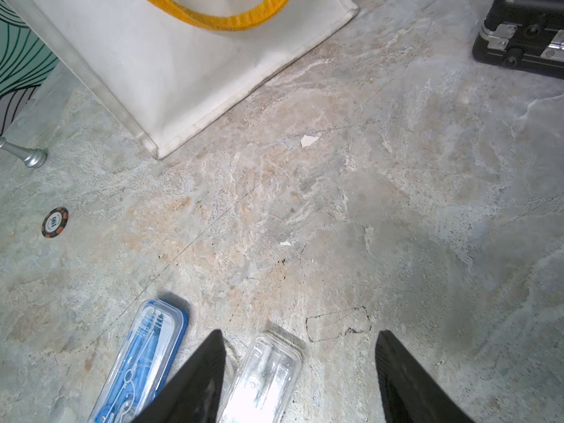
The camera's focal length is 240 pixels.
Question: Assuming grippers parked at each side edge of the image and the closer one picks things up, will the right gripper pick up the black hard case @ column 538, row 18? Return JSON.
Answer: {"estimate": "yes"}

Question: As a diptych made by cutting this image in two, which panel shows the part of the blue-rimmed compass case @ column 136, row 378, right or left? Return JSON.
Answer: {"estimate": "left"}

